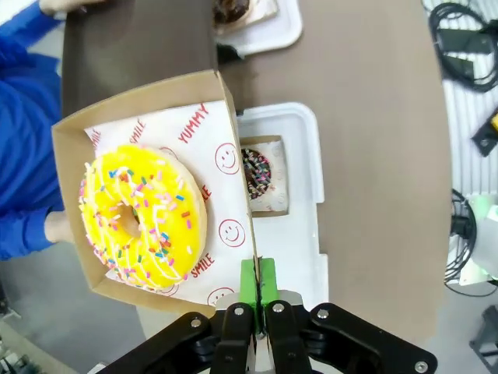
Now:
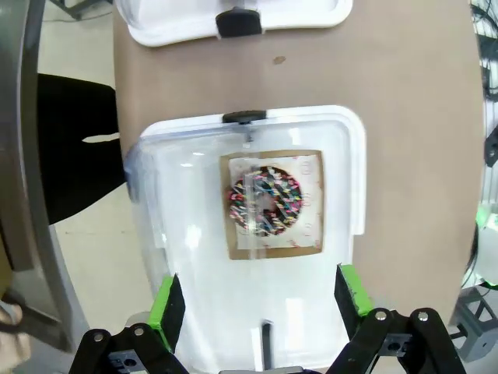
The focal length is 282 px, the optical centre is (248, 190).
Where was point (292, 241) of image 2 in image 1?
[270, 206]
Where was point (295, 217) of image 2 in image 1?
[265, 185]
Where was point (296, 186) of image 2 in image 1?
[265, 162]
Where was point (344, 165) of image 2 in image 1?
[305, 147]
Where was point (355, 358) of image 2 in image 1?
on the gripper
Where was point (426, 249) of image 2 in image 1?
[394, 224]
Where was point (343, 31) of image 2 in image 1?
[300, 47]
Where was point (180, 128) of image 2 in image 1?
hidden
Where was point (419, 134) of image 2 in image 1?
[372, 120]
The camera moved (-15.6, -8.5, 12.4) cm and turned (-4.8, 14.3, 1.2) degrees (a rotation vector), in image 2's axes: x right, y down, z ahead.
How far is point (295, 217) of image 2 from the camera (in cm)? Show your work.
Same point in image 1: (265, 185)
Lens distortion: small
Without the rotation = (265, 185) rotated by (4.8, -14.3, -1.2) degrees = (193, 161)
Shift in x = 193 - 295 = -102 px
Pixels from centre = 193 - 248 = -55 px
Depth = (focal length · move right - pixels from centre · move ahead) / shift = (282 · (-15.6) - (-55) · 12.4) / (-102) = (-4399.2 - (-682)) / (-102) = -3717.2 / (-102) = 36.4 cm
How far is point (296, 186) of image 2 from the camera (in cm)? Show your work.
Same point in image 1: (265, 162)
Lens distortion: small
Without the rotation = (265, 162) rotated by (4.8, -14.3, -1.2) degrees = (193, 137)
Shift in x = 193 - 296 = -103 px
Pixels from centre = 193 - 248 = -55 px
Depth = (focal length · move right - pixels from centre · move ahead) / shift = (282 · (-15.6) - (-55) · 12.4) / (-103) = (-4399.2 - (-682)) / (-103) = -3717.2 / (-103) = 36.1 cm
